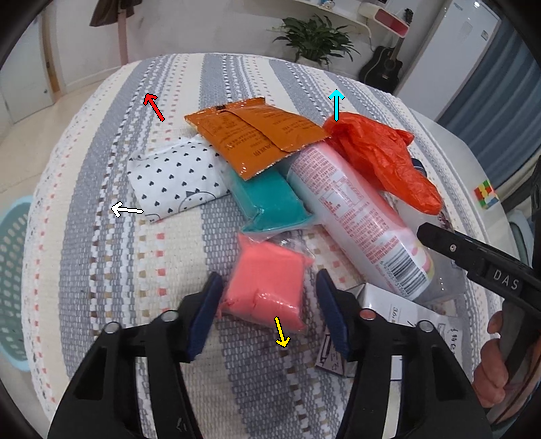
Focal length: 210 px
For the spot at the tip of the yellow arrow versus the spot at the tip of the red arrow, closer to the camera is the spot at the tip of the yellow arrow.
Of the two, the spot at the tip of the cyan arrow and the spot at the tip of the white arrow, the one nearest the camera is the spot at the tip of the white arrow.
